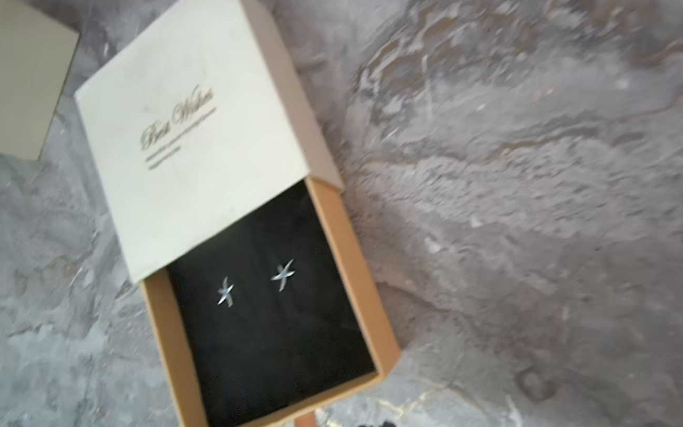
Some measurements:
- camera distance: the table seen at 602,262 less than the point at 99,291? Answer yes or no.
- yes
- camera distance: the point at 54,57 less than the point at 414,98? Answer yes or no.
- no
- camera distance: the point at 458,393 less than the point at 144,153? Answer yes or no.
- yes
- I want to know how far the earrings seen at 283,273 is from the camera.
- 16.6 centimeters
